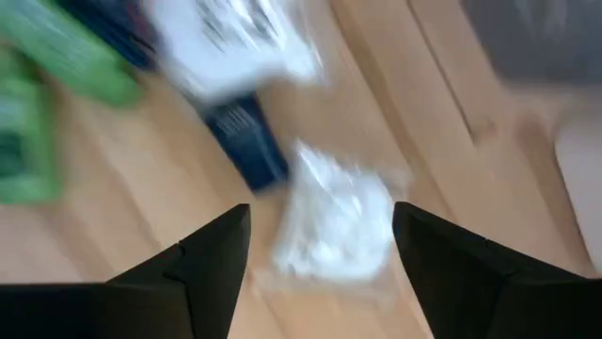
1. So how far away from us is the point at x=587, y=114 in this picture in m? A rough figure will do.
0.18
2. depth of the small dark tube near x=246, y=141
(Unit: m) A rough figure will do.
0.19
3. I'm trying to tell which is farther from the camera, the point at x=526, y=34 or the point at x=258, y=315.
point at x=258, y=315
4. How far apart, point to point, are the point at x=418, y=258 and the small dark tube near x=246, y=141 in m? A rough figure will do.
0.13
5. Depth check: which is nearer the camera, the point at x=418, y=258 or the point at x=565, y=189?
point at x=418, y=258
6. how far the point at x=526, y=34 from the point at x=565, y=189
(Unit: m) A rough figure will do.
0.11
